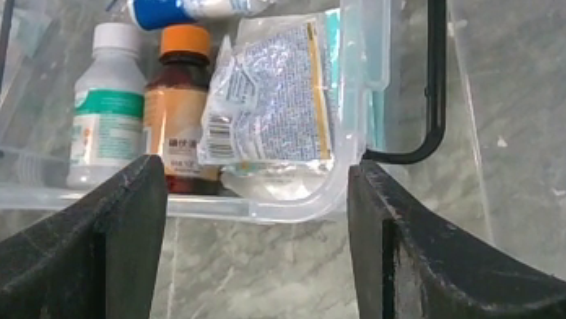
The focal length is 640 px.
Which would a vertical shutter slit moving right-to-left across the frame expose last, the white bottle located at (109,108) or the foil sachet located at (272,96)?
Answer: the white bottle
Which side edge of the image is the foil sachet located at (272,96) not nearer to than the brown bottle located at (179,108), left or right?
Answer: left
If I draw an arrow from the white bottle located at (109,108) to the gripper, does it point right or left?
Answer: right
